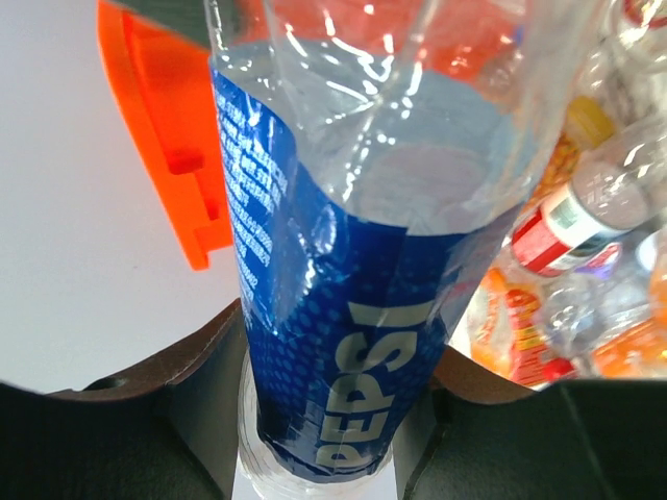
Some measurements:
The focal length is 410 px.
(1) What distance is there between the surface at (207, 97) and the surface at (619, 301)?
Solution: Roughly 40.2 centimetres.
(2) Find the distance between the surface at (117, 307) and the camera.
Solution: Roughly 65.4 centimetres from the viewpoint.
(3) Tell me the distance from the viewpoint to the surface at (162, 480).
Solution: I'd say 7.0 centimetres.
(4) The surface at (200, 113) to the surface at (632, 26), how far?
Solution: Roughly 34.1 centimetres.
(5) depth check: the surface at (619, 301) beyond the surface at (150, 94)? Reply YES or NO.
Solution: YES
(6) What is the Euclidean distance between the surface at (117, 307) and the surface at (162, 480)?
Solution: It comes to 66.9 centimetres.
